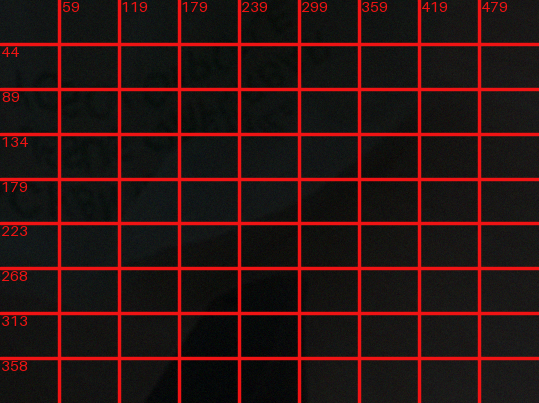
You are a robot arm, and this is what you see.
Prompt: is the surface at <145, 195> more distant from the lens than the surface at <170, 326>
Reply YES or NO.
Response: NO

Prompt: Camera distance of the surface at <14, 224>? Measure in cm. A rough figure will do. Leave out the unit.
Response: 21

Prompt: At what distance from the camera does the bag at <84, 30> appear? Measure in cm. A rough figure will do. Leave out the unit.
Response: 21

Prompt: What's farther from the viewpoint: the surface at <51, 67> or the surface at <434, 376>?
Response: surface at <434, 376>

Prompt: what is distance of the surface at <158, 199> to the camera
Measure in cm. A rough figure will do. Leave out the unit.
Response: 21

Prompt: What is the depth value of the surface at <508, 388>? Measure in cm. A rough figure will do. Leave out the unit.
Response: 23

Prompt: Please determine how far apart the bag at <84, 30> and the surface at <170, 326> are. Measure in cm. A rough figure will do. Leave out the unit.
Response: 12

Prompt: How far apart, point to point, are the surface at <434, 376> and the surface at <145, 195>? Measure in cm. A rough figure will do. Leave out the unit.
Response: 10

